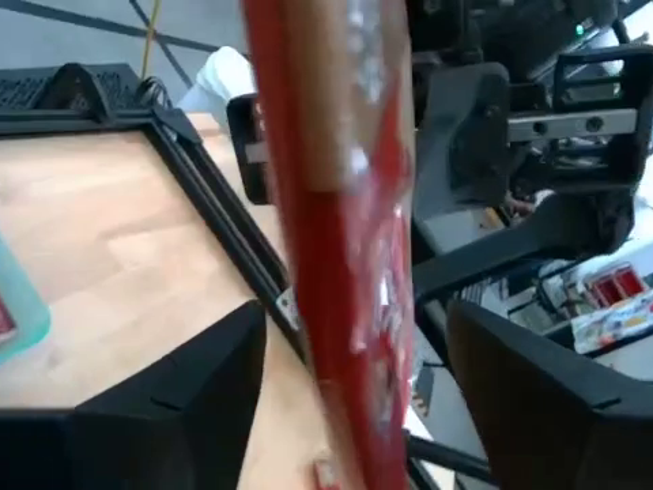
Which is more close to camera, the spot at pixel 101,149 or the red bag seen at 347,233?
The red bag seen at 347,233, by the look of it.
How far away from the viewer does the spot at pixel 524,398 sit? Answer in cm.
7.4 centimeters, roughly.
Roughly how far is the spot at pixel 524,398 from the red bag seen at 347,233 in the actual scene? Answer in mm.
~40 millimeters
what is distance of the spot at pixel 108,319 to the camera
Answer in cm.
Approximately 39.3 centimeters.
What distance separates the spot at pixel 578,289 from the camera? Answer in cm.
508.4 centimeters.
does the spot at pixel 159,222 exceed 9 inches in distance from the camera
yes
